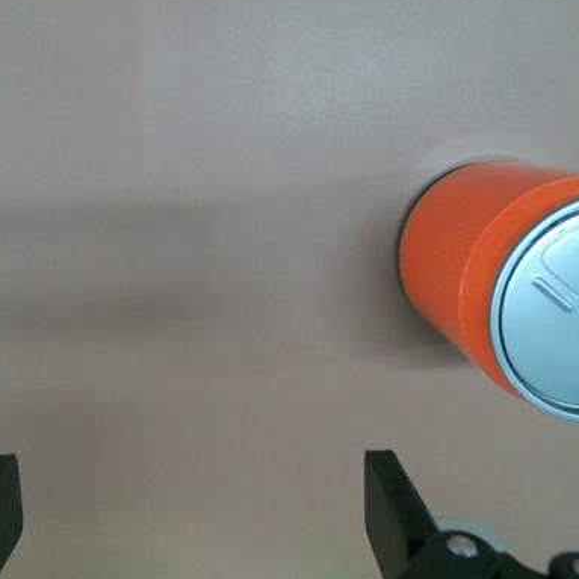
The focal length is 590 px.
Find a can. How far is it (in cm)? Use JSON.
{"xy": [566, 278], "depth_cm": 39.0}
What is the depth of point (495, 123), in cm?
56.5
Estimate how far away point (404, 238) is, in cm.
56.6
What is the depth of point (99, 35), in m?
0.551
